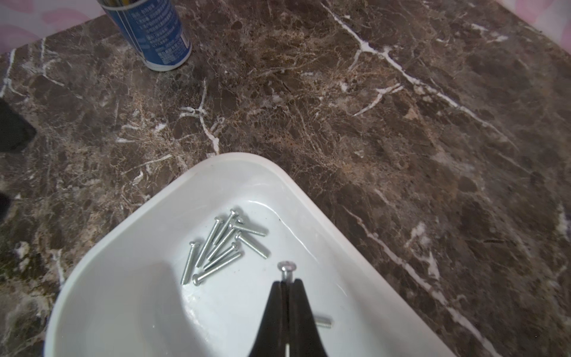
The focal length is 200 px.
Need the camera-distance difference: the spot at (112,178) minus the screws at (222,247). Report lengths in centimetres. No need to be exact. Answer: Roughly 3 centimeters.
The spot at (460,317) is how far from the camera (centimetres)? No need to be exact. Answer: Roughly 16 centimeters.
What's the camera's distance to the spot at (147,139) (centimetres)? No need to be exact. Answer: Roughly 23 centimeters.
The single screw at (287,267) closer than the blue canister at (157,34)? Answer: Yes.
Give an estimate of the distance between the blue canister at (157,34) and the screws at (222,247). Report lengths in centimetres. No need to be exact. Answer: Roughly 22 centimeters.
Looking at this photo, what's the depth of the spot at (353,150) (centimetres)? No need to be exact. Answer: Roughly 21 centimeters.
From the camera's point of view, which is nearer: the spot at (289,261) or the spot at (53,72)? Answer: The spot at (289,261).
What's the z-distance of the spot at (468,258) from the camera (centimetres)? No need to be exact. Answer: Roughly 17 centimeters.
